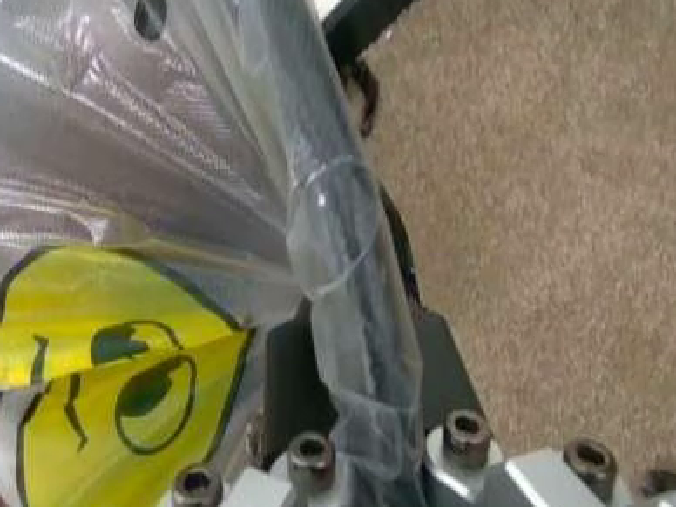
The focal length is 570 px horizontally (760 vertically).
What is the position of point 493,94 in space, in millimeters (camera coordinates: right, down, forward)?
(122, -94, 470)

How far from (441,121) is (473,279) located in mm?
106

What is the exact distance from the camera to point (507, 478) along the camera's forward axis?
0.080 m

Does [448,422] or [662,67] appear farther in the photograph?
[662,67]

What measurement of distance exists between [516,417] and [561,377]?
3.7cm

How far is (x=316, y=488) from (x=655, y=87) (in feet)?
1.357

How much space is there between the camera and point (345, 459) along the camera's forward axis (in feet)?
0.304

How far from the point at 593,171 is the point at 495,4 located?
0.446 ft

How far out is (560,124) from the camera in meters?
0.442

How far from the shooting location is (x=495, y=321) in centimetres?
43.0

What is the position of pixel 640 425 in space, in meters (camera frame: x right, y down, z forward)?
(0.192, 0.083, 0.375)

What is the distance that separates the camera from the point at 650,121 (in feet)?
1.362

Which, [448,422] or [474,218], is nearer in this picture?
[448,422]

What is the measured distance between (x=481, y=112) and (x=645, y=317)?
167 mm

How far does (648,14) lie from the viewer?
0.432 m

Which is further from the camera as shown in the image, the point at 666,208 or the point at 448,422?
the point at 666,208

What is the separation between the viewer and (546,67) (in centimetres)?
45.7

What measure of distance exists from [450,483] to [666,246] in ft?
1.196

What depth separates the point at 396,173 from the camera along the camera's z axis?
1.619 ft

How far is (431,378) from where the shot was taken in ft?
0.347

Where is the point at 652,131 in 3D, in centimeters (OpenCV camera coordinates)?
(21.4, -6.2, 41.4)
